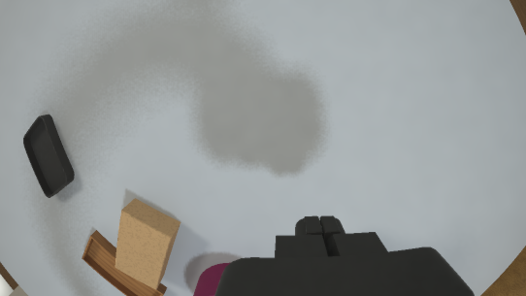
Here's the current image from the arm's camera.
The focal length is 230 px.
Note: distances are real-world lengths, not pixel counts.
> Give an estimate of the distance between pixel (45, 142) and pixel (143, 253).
Approximately 8 in.
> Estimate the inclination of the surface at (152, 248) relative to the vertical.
Approximately 90 deg.
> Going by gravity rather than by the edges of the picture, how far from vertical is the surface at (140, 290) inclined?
Approximately 89 deg.
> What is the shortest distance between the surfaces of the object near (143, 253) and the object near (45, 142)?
Approximately 4 in.
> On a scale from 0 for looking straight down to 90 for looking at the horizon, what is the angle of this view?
Approximately 13 deg.
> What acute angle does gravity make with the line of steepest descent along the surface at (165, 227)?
Approximately 1 deg.
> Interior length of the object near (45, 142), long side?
Approximately 3 in.
